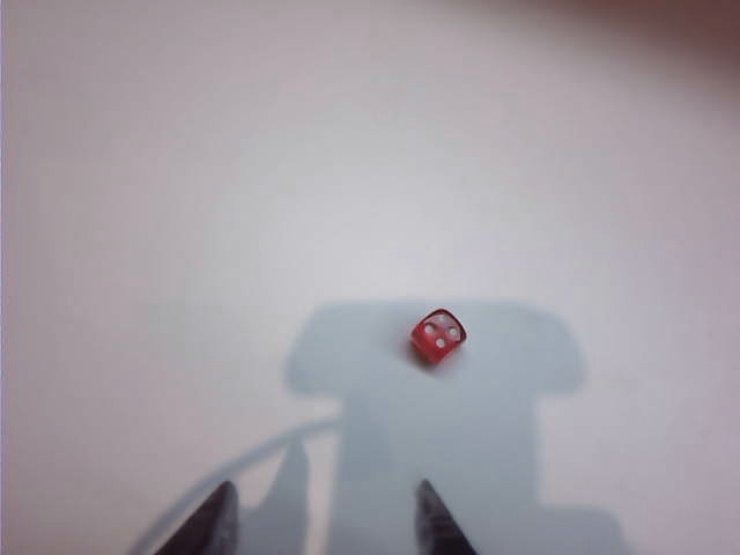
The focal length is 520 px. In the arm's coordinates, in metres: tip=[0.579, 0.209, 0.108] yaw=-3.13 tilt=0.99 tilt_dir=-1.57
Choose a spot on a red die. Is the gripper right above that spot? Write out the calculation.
Red die: at (437, 334)
Spot straight below the gripper: (342, 494)
Offset right in the picture ≈ 0.025 m
Offset up in the picture ≈ 0.041 m
Picture right, in the arm's axes = (cos(yaw), sin(yaw)) = (cos(-3.13), sin(-3.13)) = (-1.000, -0.012)
Picture up, in the arm's axes = (-sin(yaw), cos(yaw)) = (0.012, -1.000)
Move = offset right · picture right + offset up · picture up = 0.025 · (-1.000, -0.012) + 0.041 · (0.012, -1.000) = (-0.025, -0.041) m
New position = tip + move = (0.579, 0.209) + (-0.025, -0.041) = (0.554, 0.168) m
Distance to move = √((-0.025)² + (-0.041)²) = 0.048 m
Lined up (within 0.02 m)? 0.048 ≥ 0.02, so no
